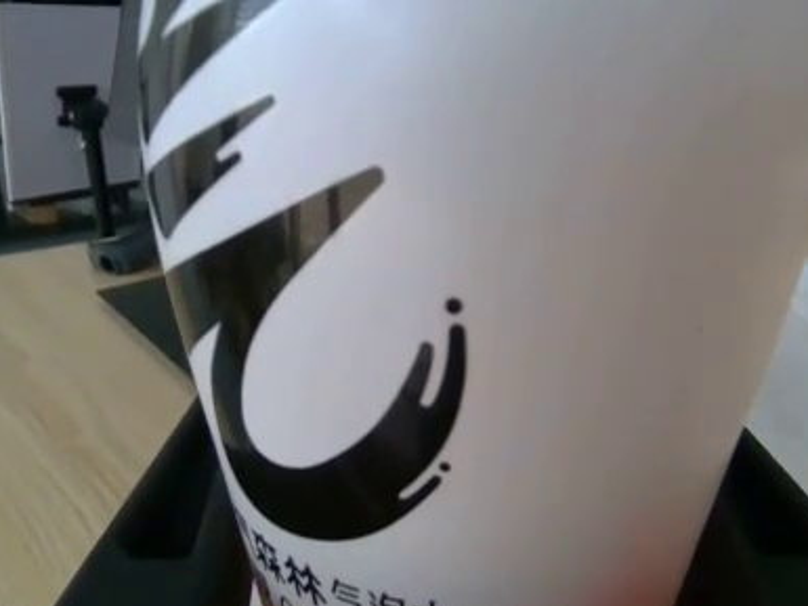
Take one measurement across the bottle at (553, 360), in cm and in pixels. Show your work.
Real span ~ 6.0 cm
Edges: (189, 360), (769, 360)
Apparent span = 769 - 189 = 580 px
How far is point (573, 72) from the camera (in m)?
0.050
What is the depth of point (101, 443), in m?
0.368
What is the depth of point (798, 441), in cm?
15.6
